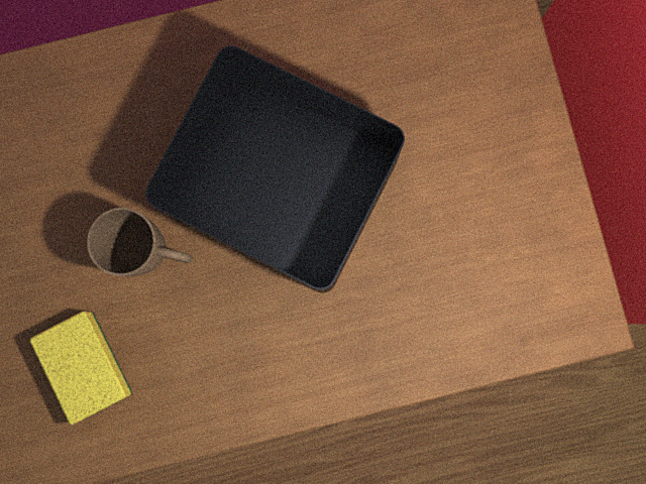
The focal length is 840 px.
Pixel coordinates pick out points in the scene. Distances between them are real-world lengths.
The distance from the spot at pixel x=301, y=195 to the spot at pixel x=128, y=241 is 21.7 cm.
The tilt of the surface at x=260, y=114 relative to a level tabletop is 0 degrees.
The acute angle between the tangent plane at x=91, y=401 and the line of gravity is 90 degrees.
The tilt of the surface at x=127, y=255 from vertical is 90 degrees.
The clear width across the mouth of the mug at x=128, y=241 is 7.1 cm.
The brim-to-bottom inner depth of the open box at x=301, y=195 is 11.9 cm.
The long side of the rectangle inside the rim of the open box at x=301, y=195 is 22.3 cm.
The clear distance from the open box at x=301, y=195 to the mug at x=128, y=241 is 1.5 cm.
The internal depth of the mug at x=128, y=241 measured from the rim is 8.6 cm.
